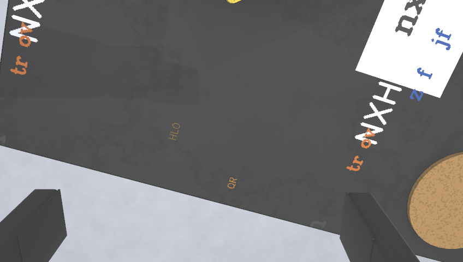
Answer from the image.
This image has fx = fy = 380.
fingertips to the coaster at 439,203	24.1 centimetres
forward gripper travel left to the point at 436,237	14.6 centimetres
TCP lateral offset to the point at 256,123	right 2.8 centimetres
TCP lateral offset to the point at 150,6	left 4.4 centimetres
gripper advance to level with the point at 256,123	14.5 centimetres
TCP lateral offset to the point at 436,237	right 17.8 centimetres
